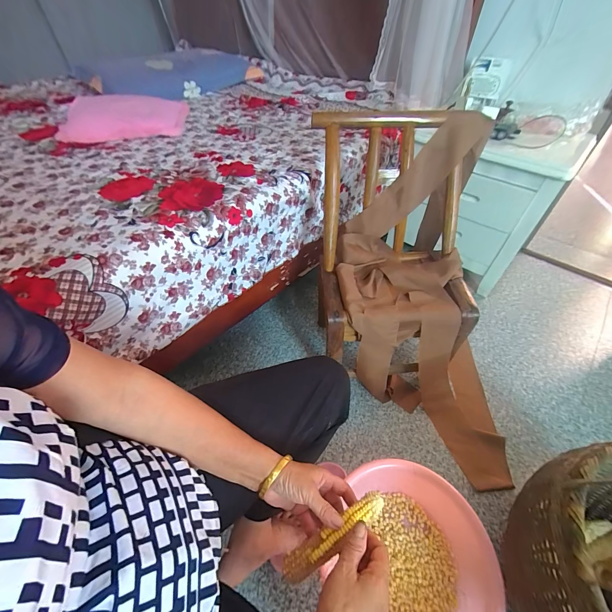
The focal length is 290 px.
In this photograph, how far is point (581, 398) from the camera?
0.83 metres

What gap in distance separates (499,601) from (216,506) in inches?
20.91

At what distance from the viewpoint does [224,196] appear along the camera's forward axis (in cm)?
65.8

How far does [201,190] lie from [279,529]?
2.475 feet

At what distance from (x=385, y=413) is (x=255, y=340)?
0.47 metres

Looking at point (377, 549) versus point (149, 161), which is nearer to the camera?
point (377, 549)

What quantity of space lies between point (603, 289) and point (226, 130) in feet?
5.22

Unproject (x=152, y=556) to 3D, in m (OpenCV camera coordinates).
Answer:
(-0.127, 0.207, 0.236)

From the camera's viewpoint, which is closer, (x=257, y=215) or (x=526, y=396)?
(x=257, y=215)

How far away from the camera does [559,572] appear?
0.39m

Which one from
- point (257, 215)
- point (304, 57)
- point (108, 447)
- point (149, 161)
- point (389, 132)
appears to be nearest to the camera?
point (108, 447)

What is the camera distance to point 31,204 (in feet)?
2.07

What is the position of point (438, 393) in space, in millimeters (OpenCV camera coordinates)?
(373, 246, 808)

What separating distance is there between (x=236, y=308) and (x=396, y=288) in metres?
0.43

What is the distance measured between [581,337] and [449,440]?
66.0cm

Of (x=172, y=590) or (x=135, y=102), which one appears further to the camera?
(x=135, y=102)

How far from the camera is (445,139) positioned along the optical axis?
2.187 feet

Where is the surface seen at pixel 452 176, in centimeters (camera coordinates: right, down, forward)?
(34.8, -30.6, 67.7)

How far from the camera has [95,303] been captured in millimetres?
501

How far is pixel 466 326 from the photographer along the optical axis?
68.3 centimetres

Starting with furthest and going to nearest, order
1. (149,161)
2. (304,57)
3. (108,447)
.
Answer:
(304,57) > (149,161) > (108,447)

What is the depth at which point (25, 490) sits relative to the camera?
15.6 cm

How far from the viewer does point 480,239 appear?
3.348 feet
